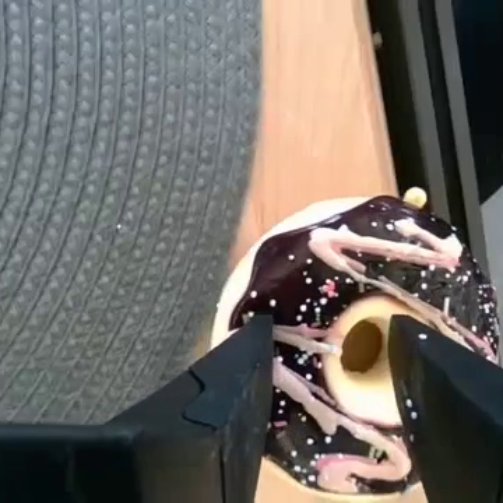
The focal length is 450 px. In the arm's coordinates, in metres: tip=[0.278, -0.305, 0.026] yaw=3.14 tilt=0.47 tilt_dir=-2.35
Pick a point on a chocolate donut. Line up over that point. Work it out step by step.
Chocolate donut: at (386, 280)
Spot straight below the gripper: (318, 334)
Error right in the image ≈ 0.013 m
Error up in the image ≈ 0.014 m
Image right, in the arm's axes = (cos(yaw), sin(yaw)) = (cos(3.14), sin(3.14)) = (-1.000, 0.002)
Image up, in the arm's axes = (-sin(yaw), cos(yaw)) = (-0.002, -1.000)
Move = error right × image right + error up × image up = 0.013 × (-1.000, 0.002) + 0.014 × (-0.002, -1.000) = (-0.013, -0.014) m
Goal = tip + move = (0.278, -0.305) + (-0.013, -0.014) = (0.265, -0.319) m
Length of the move = √((-0.013)² + (-0.014)²) = 0.019 m
Already lined up (within 0.02 m)? 0.019 < 0.02, so yes
